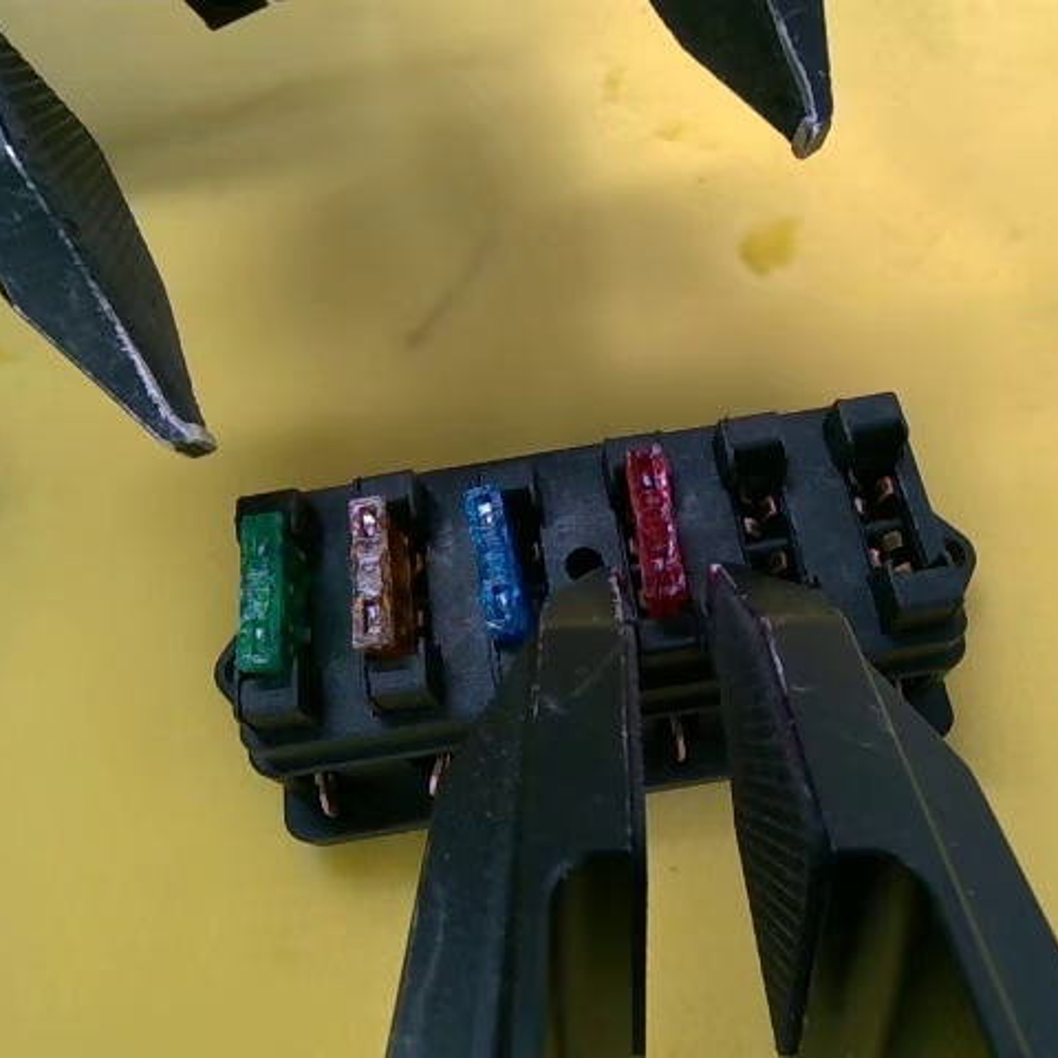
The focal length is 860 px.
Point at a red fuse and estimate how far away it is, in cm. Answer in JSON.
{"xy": [649, 472], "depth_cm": 11.5}
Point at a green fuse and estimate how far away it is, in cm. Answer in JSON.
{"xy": [272, 560], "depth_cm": 11.0}
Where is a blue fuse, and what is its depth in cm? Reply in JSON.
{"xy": [501, 589], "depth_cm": 10.9}
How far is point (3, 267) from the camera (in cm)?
8.4
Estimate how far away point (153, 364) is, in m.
0.092
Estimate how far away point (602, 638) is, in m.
0.080
